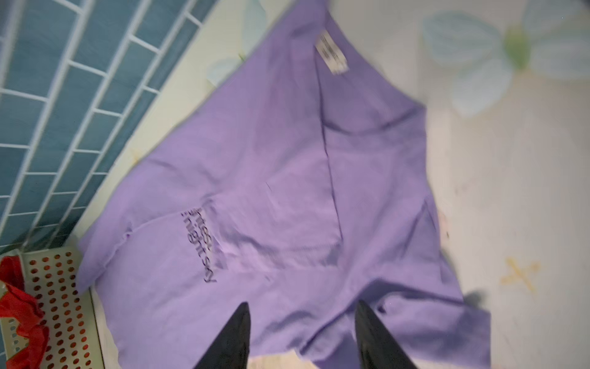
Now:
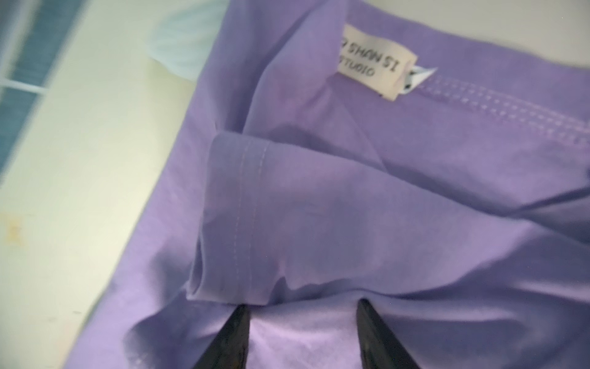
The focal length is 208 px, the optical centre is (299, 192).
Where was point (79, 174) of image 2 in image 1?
[169, 127]
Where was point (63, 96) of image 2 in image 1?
[167, 92]
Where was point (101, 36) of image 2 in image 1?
[186, 67]
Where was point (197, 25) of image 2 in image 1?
[223, 65]
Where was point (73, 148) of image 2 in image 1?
[168, 115]
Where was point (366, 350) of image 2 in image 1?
on the gripper
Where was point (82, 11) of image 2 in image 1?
[180, 56]
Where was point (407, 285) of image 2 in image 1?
[290, 169]
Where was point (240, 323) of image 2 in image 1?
on the gripper
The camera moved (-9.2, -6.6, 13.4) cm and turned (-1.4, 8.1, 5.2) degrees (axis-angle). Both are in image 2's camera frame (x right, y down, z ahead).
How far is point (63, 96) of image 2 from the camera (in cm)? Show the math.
In image 1: (167, 92)
Lens distortion: small
With the camera's turn undone = (167, 92) rotated by (1.4, -8.1, -5.2) degrees = (109, 89)
Shift in x = 109 - 63 = 46 px
Pixels from centre = 109 - 299 = -190 px
Depth = (focal length * move right - pixels from centre * move ahead) / shift = (208 * (-9.2) - (-190) * 13.4) / 46 = (-1913.6 - (-2546)) / 46 = 632.4 / 46 = 13.7 cm
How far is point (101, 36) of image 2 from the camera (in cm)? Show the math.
In image 1: (186, 67)
Lens distortion: small, but non-square pixels can throw off triangulation
Estimated depth ~ 12.2 cm
